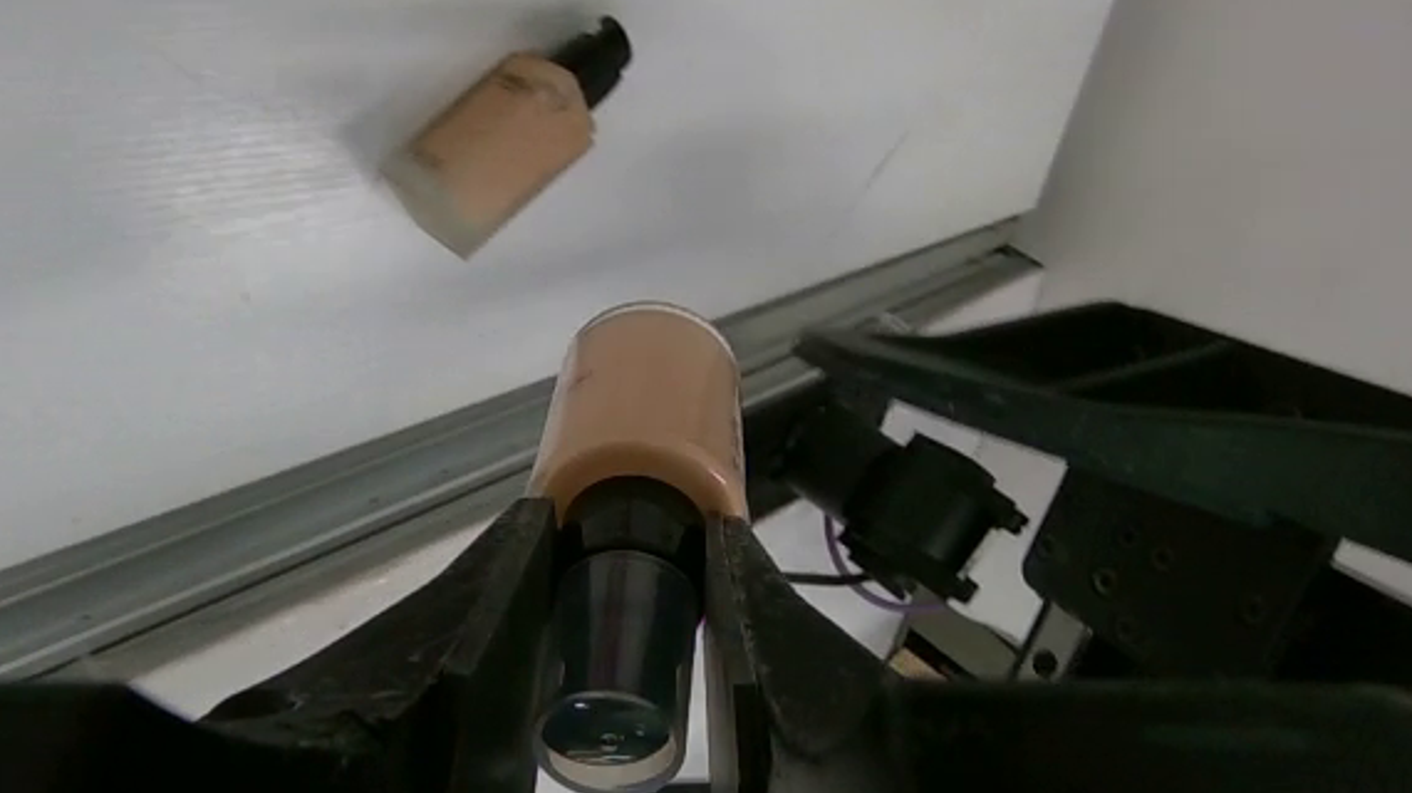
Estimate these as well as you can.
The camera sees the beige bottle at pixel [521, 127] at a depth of 32.6 centimeters.
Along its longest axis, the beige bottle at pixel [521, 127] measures 9.9 centimeters.
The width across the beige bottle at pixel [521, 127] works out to 4.1 centimeters.
